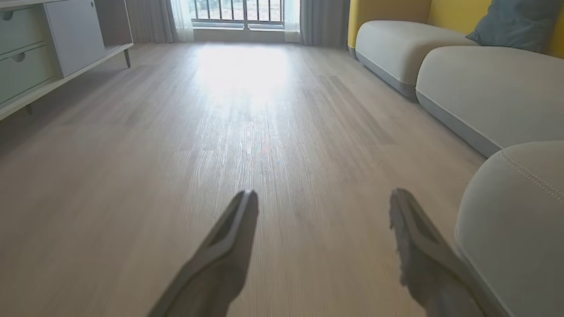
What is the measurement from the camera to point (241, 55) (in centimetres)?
283.9

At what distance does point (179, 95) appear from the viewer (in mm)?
1940

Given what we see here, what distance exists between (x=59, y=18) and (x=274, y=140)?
1.049m

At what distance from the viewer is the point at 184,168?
1.213m

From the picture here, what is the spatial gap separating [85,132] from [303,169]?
948 mm

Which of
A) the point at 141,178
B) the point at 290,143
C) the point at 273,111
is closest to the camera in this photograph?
the point at 141,178

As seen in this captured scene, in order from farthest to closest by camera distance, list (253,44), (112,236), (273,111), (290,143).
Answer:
(253,44) → (273,111) → (290,143) → (112,236)

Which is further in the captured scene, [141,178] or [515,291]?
[141,178]

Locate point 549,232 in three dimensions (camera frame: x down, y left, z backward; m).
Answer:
(0.110, -0.393, -0.440)

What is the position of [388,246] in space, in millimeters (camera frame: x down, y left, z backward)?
(225, -271, -830)

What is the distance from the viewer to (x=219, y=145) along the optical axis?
136.5 cm

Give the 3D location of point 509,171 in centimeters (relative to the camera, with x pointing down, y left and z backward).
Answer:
(2.3, -39.2, -53.0)

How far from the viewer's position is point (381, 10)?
2.595 m

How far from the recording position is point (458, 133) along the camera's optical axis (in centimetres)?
133.9

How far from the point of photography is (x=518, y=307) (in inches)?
19.50

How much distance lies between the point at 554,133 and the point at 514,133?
6.33 inches

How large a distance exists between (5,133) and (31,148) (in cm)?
24.0

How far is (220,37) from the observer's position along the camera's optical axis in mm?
3427

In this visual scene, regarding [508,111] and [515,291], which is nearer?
[515,291]

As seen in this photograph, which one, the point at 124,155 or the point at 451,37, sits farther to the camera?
the point at 451,37

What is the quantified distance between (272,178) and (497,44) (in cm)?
134.0

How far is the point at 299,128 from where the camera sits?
1.503m

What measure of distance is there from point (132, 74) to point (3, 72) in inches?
43.25
